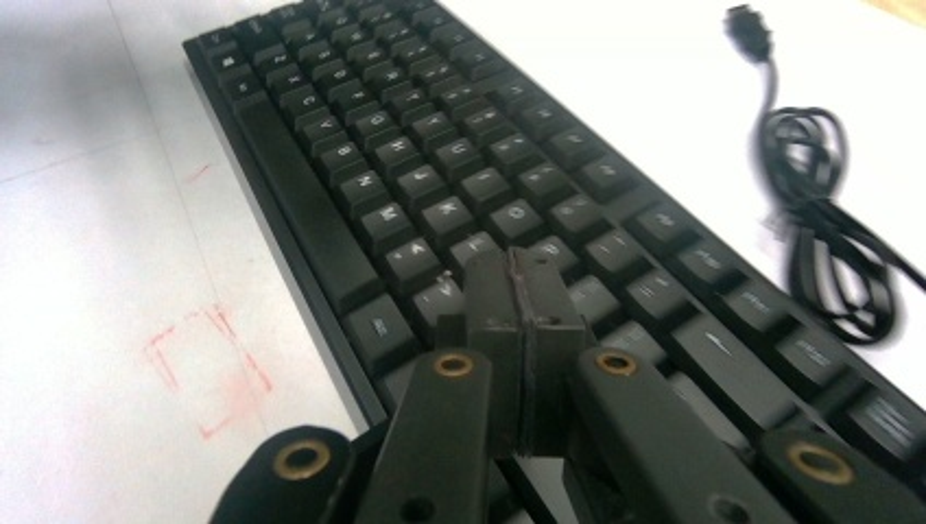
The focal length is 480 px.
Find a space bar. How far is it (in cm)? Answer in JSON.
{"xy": [352, 284], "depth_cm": 15.0}
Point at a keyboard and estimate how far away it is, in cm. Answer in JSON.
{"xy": [422, 164], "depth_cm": 18.0}
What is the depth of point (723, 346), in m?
0.134
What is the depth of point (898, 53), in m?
0.258
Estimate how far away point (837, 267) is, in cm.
16.8
